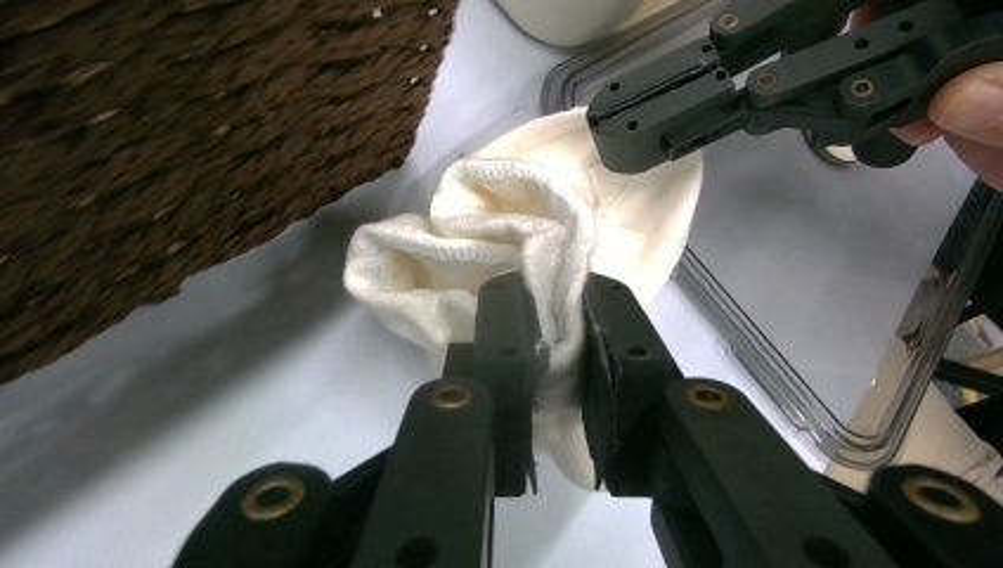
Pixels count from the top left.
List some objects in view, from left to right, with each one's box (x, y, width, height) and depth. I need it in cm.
1. brown woven basket: [0, 0, 457, 383], 9.1 cm
2. clear plastic tray: [542, 0, 459, 469], 22.8 cm

